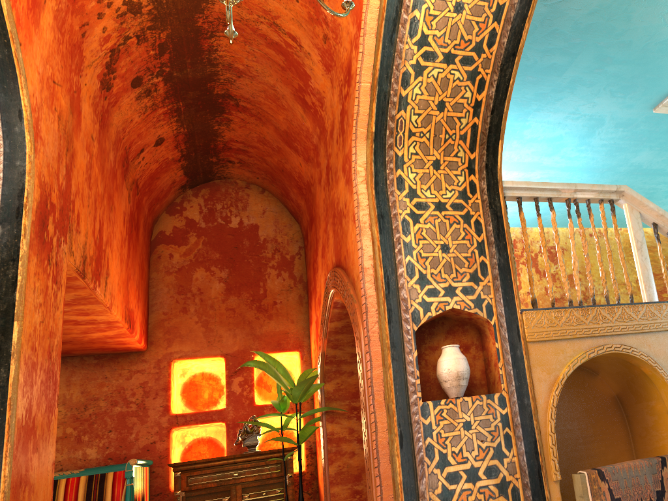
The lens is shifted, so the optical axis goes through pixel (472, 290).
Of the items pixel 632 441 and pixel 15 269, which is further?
pixel 632 441

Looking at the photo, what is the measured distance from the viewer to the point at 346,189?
4.98 metres

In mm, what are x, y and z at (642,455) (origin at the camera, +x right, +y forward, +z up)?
(1639, 5124, -1519)

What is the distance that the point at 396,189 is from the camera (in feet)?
14.0

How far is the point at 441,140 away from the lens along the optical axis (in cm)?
440

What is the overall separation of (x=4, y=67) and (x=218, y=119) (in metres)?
3.66

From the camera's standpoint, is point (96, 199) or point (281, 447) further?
point (281, 447)

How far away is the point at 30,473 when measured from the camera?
3.25 meters

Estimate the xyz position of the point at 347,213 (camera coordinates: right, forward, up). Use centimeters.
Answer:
(-108, 494, 68)

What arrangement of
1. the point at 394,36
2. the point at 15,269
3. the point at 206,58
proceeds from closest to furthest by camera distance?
the point at 15,269 → the point at 394,36 → the point at 206,58

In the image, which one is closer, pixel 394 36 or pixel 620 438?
pixel 394 36

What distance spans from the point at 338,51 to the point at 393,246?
78.6 inches

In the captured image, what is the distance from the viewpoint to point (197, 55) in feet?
18.6

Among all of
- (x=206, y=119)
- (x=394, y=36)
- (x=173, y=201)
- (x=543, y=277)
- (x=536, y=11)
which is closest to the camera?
(x=394, y=36)

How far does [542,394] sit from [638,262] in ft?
5.33

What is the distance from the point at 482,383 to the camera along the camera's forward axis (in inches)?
172

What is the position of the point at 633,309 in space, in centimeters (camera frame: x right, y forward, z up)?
(141, 473, -16)

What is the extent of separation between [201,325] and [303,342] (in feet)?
4.44

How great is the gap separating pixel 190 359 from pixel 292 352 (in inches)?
51.5

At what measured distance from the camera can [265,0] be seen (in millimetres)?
5044

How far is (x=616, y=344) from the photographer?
4562 mm

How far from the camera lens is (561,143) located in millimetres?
6994

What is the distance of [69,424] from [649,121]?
25.9 feet
